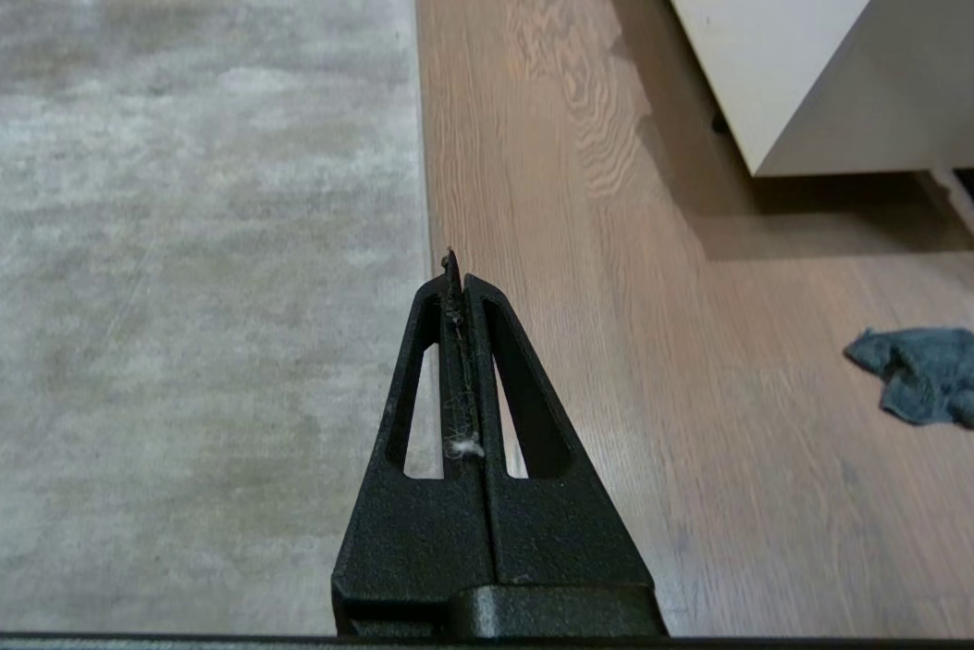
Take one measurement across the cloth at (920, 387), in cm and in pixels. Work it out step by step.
Physical size ≈ 13.0 cm
Opposite edges: (920, 327), (920, 425)
Size in pixels = 425 - 327 = 98 px
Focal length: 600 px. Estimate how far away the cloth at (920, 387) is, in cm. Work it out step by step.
Depth = focal length · physical size / size in pixels = 600 · 13.0 / 98 = 79.6 cm
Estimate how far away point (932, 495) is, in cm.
73.1
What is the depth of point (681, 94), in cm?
110.9
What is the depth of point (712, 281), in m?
0.894
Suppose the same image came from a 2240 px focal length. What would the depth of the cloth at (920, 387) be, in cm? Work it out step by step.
Depth = focal length · physical size / size in pixels = 2240 · 13.0 / 98 = 297.1 cm
